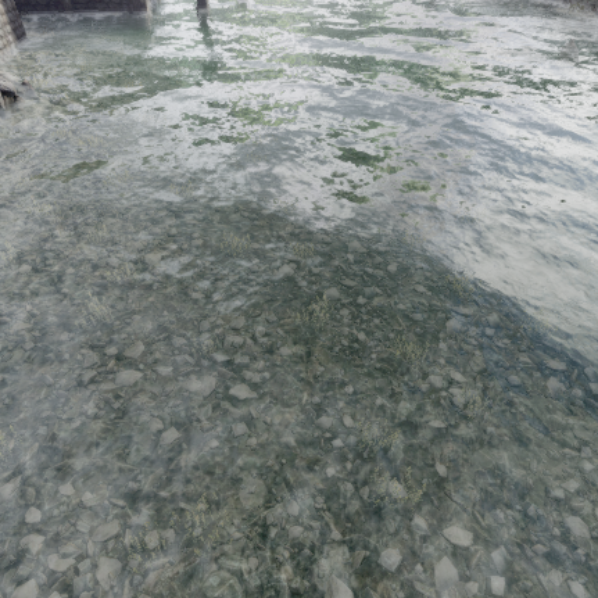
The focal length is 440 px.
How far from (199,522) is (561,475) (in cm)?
325

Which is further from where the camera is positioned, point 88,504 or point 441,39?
point 441,39

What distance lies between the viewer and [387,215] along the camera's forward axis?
7.52 meters

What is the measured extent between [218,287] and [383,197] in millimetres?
3661

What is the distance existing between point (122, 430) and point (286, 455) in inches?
61.6

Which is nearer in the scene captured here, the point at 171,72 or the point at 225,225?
the point at 225,225

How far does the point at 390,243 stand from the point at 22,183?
607 cm

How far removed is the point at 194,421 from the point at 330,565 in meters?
1.82

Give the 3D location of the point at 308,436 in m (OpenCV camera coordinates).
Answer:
(0.10, 1.33, 4.17)

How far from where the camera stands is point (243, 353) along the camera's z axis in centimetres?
492

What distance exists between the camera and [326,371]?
4.81 meters

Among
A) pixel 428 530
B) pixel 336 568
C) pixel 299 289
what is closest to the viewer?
pixel 336 568

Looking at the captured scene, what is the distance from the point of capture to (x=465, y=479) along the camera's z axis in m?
3.85

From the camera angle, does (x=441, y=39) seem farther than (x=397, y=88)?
Yes

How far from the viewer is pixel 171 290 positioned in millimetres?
5784

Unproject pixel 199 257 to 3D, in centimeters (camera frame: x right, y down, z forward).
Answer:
(-141, -56, 638)

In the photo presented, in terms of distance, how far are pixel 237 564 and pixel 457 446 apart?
225 centimetres

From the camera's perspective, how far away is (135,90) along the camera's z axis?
11.9 m

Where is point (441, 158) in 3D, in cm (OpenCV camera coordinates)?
(296, -285, 938)

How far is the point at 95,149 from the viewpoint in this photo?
29.6ft

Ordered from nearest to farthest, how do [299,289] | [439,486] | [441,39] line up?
[439,486], [299,289], [441,39]

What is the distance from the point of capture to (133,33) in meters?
16.7

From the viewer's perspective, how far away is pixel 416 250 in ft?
22.1
